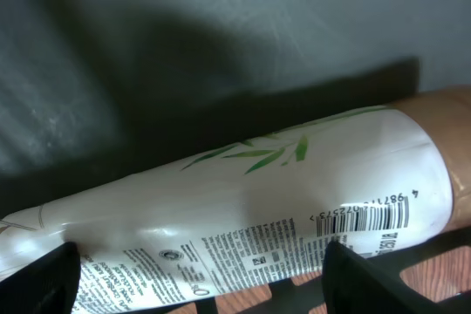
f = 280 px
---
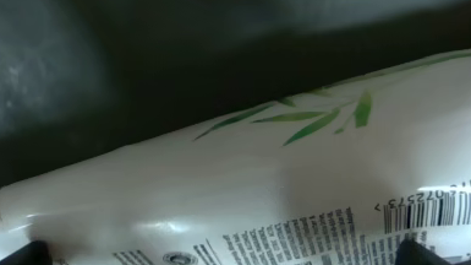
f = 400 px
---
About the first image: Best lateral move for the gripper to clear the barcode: left.
